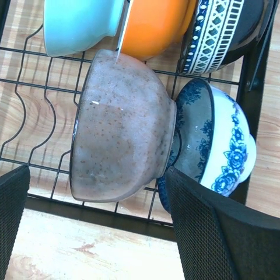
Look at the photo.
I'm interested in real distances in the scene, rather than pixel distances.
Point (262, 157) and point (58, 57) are 0.258 metres apart.
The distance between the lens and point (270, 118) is 0.304 metres.
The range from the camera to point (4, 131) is 0.289 metres.
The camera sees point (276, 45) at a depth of 0.311 metres.
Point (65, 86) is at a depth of 0.293 metres.
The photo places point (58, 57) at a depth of 0.280 metres.
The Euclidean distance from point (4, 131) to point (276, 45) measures 0.339 metres.
